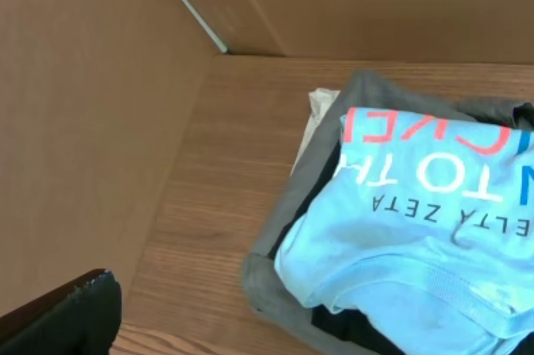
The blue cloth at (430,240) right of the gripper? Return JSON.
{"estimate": true}

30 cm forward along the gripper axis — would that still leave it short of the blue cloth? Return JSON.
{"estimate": false}

